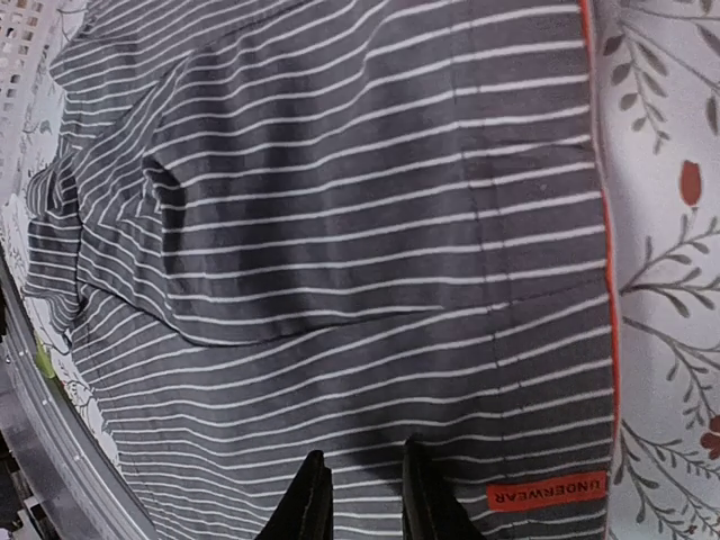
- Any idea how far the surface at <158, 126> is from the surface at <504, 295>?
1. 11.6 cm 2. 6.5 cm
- 1. 11.6 cm
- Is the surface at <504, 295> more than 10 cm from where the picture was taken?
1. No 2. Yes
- 1. No
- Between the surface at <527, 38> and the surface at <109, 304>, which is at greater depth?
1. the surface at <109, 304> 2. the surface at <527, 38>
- 1. the surface at <109, 304>
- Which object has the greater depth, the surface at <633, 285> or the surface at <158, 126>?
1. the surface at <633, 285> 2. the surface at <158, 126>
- 2. the surface at <158, 126>
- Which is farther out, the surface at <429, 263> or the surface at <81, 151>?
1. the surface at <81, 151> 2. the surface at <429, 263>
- 1. the surface at <81, 151>
